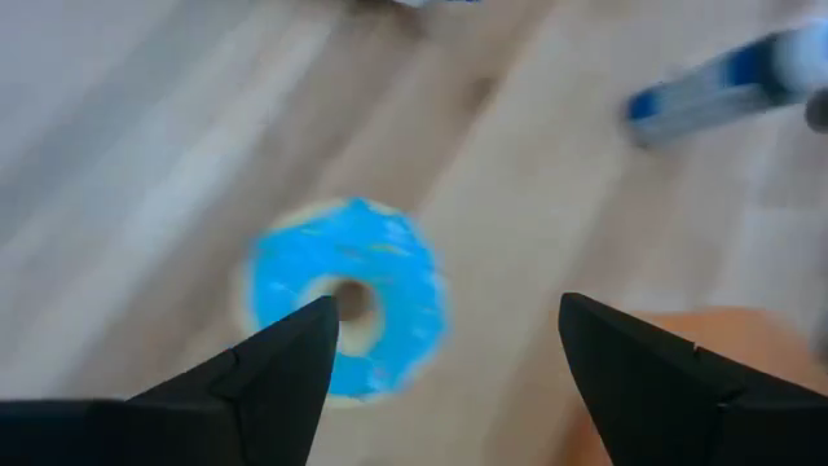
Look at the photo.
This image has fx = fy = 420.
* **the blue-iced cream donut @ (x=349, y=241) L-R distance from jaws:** 3.7 cm left.
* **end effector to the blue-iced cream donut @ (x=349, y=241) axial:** 6.4 cm.
